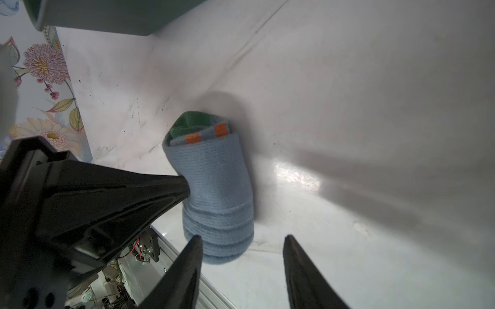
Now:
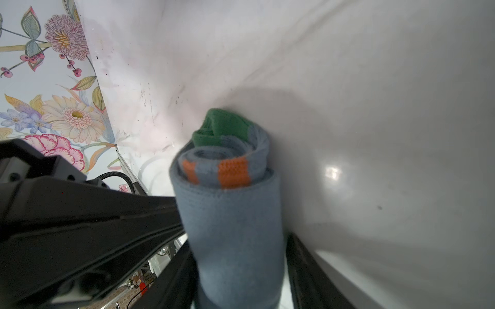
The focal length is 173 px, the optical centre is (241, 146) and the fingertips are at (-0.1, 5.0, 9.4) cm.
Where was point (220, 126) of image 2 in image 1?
[191, 120]
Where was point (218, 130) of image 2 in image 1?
[190, 123]
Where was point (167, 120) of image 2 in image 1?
[154, 125]
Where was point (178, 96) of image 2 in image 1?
[163, 105]
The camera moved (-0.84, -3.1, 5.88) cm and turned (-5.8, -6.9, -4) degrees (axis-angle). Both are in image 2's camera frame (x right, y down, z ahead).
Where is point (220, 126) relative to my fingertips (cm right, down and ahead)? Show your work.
Same point in image 1: (191, 120)
Lens distortion: small
With the camera's turn undone = (191, 120) rotated by (5.8, 6.9, 4) degrees = (215, 100)
Disparity in y = 100 - 126 = -26 px
Pixels from centre = 100 - 146 = -46 px
Depth = (focal length * move down - pixels from centre * move ahead) / disparity = (173 * (-3.1) - (-46) * 5.88) / (-26) = (-536.3 - (-270.48)) / (-26) = -265.82 / (-26) = 10.2 cm
Right of the camera = (x - centre x) * depth / focal length = (220 - 241) * 10.2 / 173 = -1.2 cm
Down from the camera = (y - centre y) * depth / focal length = (126 - 146) * 10.2 / 173 = -1.2 cm
From the fingertips = (right, down, depth) - fingertips = (-1.2, -1.2, 10.2) - (-0.1, 5.0, 9.4) = (-1.1, -6.2, 0.8) cm
Is that point where the fingertips would close? no
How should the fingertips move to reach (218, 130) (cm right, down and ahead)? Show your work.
Same point in image 1: (190, 123)
Lens distortion: small
With the camera's turn undone = (190, 123) rotated by (5.8, 6.9, 4) degrees = (214, 103)
Disparity in y = 103 - 130 = -27 px
Pixels from centre = 103 - 146 = -43 px
Depth = (focal length * move down - pixels from centre * move ahead) / disparity = (173 * (-3.1) - (-43) * 5.88) / (-27) = (-536.3 - (-252.84)) / (-27) = -283.46 / (-27) = 10.5 cm
Right of the camera = (x - centre x) * depth / focal length = (218 - 241) * 10.5 / 173 = -1.4 cm
Down from the camera = (y - centre y) * depth / focal length = (130 - 146) * 10.5 / 173 = -1.0 cm
From the fingertips = (right, down, depth) - fingertips = (-1.4, -1.0, 10.5) - (-0.1, 5.0, 9.4) = (-1.3, -6.0, 1.1) cm
Is that point where the fingertips would close? no
